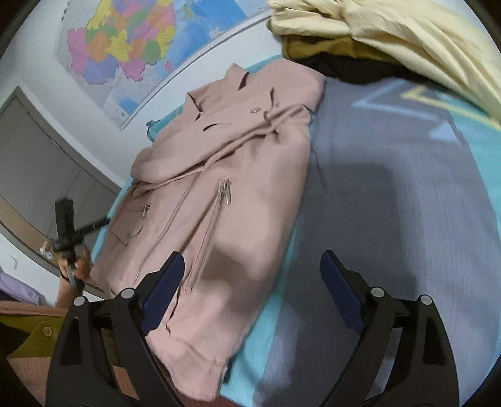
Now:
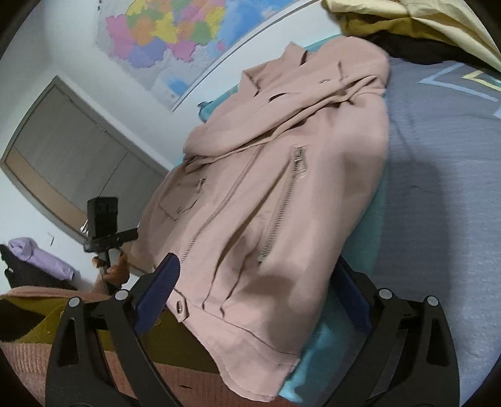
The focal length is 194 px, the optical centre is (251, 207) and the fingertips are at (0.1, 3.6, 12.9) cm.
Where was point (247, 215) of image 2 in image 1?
[180, 246]
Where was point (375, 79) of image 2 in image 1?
[301, 109]
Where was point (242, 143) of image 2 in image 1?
[180, 172]
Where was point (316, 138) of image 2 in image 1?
[240, 171]
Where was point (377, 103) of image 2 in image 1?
[300, 134]
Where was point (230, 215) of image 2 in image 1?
[168, 245]
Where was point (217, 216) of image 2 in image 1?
[158, 245]
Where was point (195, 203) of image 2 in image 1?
[141, 230]
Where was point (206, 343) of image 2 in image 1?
[161, 356]
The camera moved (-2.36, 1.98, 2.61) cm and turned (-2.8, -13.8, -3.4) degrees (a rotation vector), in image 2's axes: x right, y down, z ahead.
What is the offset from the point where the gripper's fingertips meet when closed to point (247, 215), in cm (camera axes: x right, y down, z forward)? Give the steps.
Same point in image 1: (180, 246)
Lens distortion: too large to triangulate
Estimated depth: about 16.9 cm
Right of the camera = (x - centre x) * depth / focal length = (247 - 251) * 16.9 / 194 = -0.3 cm
Down from the camera = (y - centre y) * depth / focal length = (215 - 207) * 16.9 / 194 = 0.7 cm
Offset = (right, down, depth) - fingertips = (-0.3, 0.7, 16.9) - (0.1, 3.6, 12.9) = (-0.4, -2.9, 4.0) cm
Is that point where the fingertips would close? no
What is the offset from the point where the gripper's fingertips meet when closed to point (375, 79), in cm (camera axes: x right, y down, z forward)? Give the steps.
Same point in image 1: (301, 109)
Lens distortion: too large to triangulate
Estimated depth: about 13.3 cm
Right of the camera: about 12.5 cm
Down from the camera: about -13.0 cm
Offset = (right, down, depth) - fingertips = (12.5, -13.0, 13.3) - (0.1, 3.6, 12.9) = (12.4, -16.6, 0.4) cm
Is that point where the fingertips would close? no
